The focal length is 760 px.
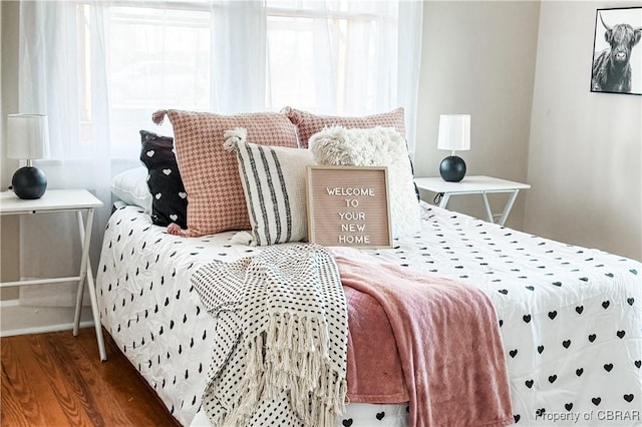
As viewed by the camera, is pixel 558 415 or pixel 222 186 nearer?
pixel 558 415

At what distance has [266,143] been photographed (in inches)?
116

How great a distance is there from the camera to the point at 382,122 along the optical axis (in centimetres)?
329

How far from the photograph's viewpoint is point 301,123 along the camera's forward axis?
10.3 feet

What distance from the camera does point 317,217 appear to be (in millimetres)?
2750

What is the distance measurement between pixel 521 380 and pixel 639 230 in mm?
2150

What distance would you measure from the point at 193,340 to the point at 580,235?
2.81m

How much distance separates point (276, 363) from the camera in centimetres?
186

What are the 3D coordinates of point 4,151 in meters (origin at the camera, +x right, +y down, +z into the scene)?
(-1.32, -0.26, 3.19)

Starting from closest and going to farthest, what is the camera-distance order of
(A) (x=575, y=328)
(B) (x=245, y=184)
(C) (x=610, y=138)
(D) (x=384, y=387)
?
(D) (x=384, y=387) < (A) (x=575, y=328) < (B) (x=245, y=184) < (C) (x=610, y=138)

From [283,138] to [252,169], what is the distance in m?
0.30

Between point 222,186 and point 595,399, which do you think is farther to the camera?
point 222,186

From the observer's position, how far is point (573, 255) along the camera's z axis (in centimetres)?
262

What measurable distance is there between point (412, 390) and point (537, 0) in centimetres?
319

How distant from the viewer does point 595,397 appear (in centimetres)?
231

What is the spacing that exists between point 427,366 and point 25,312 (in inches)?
81.8

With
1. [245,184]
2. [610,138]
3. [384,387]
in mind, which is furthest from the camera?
[610,138]

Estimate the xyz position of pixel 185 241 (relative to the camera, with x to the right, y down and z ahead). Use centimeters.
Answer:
(-48, 10, 268)

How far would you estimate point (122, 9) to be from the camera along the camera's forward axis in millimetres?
3254

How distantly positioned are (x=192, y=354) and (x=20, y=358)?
1195 mm

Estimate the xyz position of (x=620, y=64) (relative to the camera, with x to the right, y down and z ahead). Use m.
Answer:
(1.55, -0.77, 3.97)

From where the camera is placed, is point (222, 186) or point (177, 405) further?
point (222, 186)

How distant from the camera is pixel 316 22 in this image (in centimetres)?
367
